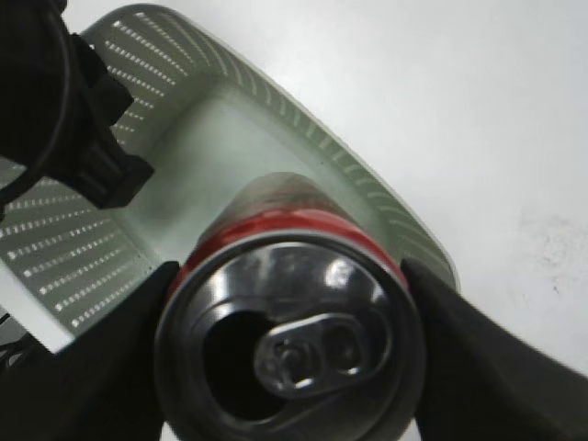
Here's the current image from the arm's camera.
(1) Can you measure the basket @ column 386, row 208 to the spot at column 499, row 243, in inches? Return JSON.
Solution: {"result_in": 3.2}
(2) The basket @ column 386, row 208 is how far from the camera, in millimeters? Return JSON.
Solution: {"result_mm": 286}
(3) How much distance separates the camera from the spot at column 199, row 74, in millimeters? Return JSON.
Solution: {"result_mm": 282}
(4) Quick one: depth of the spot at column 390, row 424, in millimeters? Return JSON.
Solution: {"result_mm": 92}
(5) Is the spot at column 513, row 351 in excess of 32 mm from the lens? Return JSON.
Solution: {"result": true}
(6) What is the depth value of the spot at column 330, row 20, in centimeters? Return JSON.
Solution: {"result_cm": 29.5}
